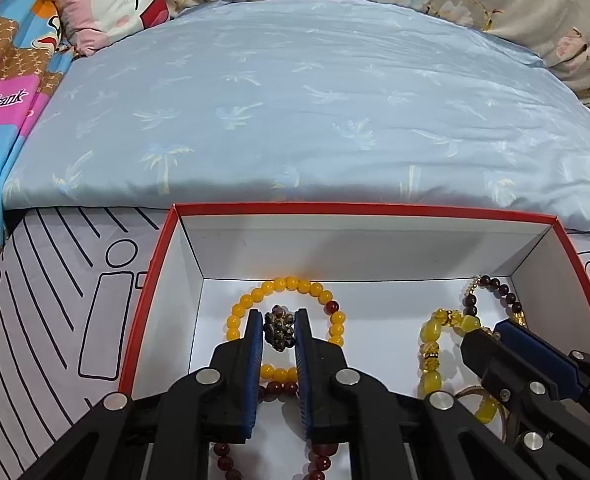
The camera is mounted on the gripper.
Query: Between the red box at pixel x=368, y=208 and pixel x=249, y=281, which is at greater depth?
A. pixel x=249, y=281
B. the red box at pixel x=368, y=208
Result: A
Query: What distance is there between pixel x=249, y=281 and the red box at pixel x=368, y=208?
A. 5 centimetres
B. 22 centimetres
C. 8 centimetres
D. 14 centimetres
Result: C
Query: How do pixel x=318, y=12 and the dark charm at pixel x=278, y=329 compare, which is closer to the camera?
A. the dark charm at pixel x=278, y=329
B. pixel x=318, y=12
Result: A
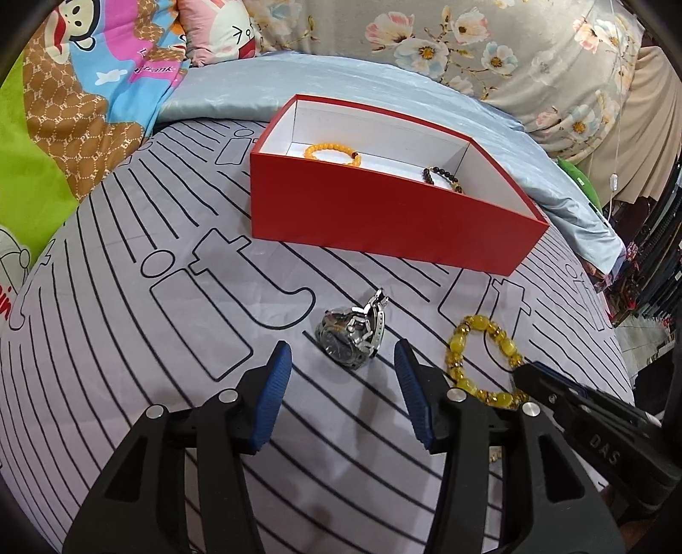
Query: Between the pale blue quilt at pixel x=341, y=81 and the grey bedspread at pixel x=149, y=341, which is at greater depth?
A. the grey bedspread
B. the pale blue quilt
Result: B
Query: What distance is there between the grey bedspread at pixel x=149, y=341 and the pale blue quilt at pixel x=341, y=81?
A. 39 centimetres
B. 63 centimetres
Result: B
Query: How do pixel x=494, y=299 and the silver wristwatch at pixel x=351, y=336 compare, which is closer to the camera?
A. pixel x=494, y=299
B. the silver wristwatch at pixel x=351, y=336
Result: B
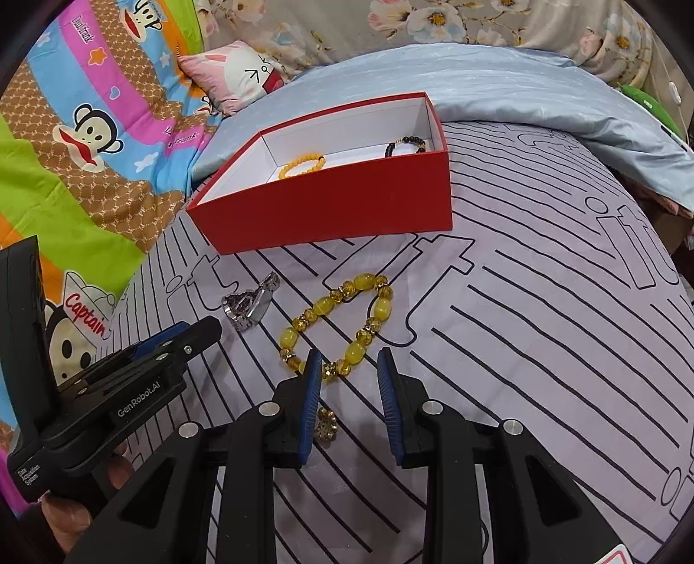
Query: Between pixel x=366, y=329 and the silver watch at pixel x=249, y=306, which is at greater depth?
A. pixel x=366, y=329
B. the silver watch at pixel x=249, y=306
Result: B
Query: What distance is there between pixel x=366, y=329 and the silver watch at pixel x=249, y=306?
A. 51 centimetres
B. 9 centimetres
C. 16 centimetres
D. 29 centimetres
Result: B
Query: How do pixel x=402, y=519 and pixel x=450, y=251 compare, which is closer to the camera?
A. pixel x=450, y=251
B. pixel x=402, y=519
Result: B
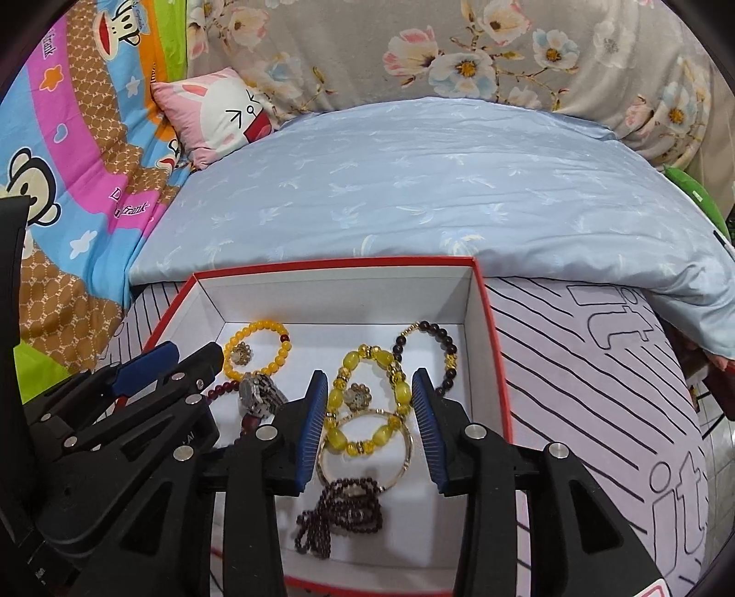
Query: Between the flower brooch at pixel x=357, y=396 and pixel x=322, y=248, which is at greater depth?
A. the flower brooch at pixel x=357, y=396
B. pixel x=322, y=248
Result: B
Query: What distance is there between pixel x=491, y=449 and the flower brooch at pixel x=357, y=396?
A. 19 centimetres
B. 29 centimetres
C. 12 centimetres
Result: C
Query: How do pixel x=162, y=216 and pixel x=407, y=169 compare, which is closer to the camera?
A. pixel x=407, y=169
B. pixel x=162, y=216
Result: A
